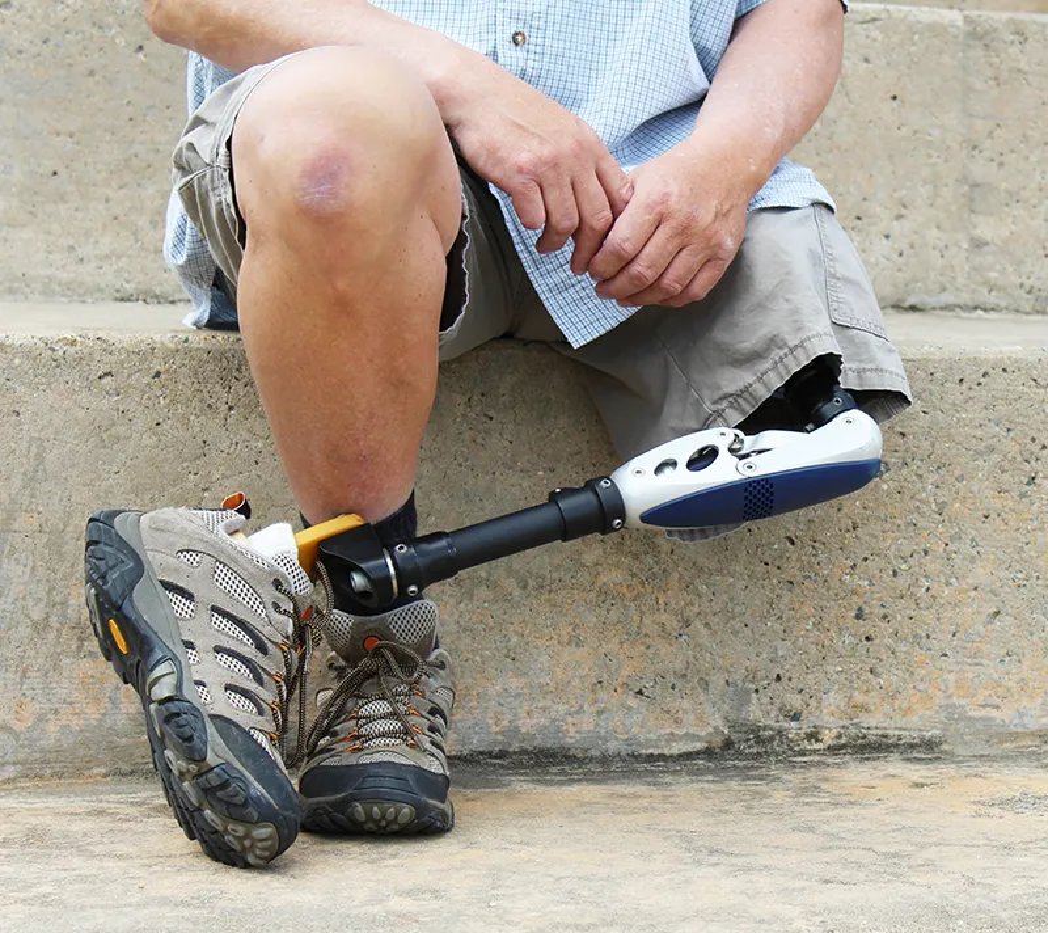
Query: What's the depth of the point at [579, 416] in this frame (m)? Round it. Digits only.
Result: 1.8
Query: Q: distance between the point at [212, 594] and the khaki cargo shorts at [651, 347] (m)? Round it. Digits only.
Result: 0.5
Query: For the log: distance between the shoe sole at [176, 710] and the black metal tube at [508, 533] (m)? Round it. Digits only.
Result: 0.4
Query: From where this photo was taken, how far away is the black metal tube at [508, 533] (m)? Round it. Digits only.
Result: 1.6
Query: Where along the depth axis is the shoe sole at [176, 710], counting from the camera (m)? Round it. Digits only.
Result: 1.3
